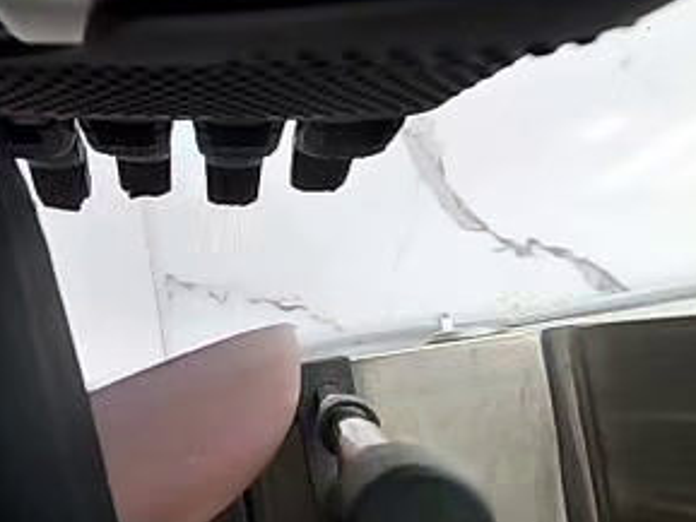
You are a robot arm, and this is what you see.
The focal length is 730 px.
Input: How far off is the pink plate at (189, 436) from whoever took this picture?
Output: 144 mm
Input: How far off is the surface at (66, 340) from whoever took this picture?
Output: 71 mm
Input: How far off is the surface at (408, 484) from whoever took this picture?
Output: 86 mm
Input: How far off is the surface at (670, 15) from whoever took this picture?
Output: 431 mm
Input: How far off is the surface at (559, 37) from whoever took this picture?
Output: 69 mm
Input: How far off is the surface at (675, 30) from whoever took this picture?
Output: 430 mm
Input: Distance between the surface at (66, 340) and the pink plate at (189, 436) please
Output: 79 mm
